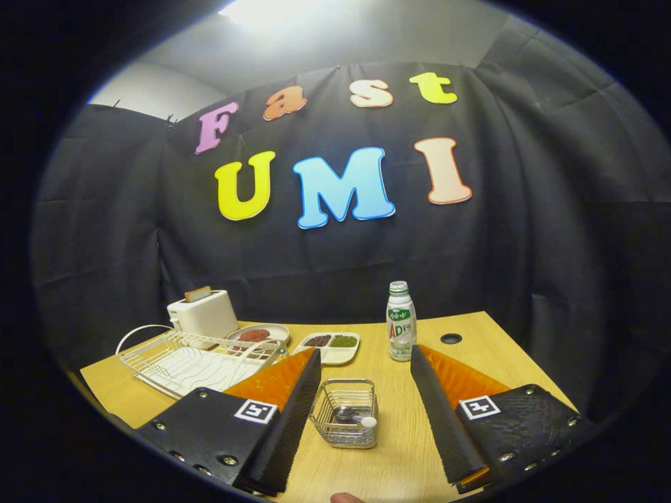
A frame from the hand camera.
nearer to lens (the small drink bottle near column 400, row 321 / the round plate near column 258, row 335):
small drink bottle
deeper object, the white toaster near column 203, row 314 vs the wooden table near column 465, row 342:
white toaster
camera depth of point column 347, row 373 (centimetres):
42
Euclidean the white toaster near column 203, row 314–the round plate near column 258, row 335 (centimetres):
18
farther item, point column 178, row 280 vs the white divided dish near column 330, row 346:
point column 178, row 280
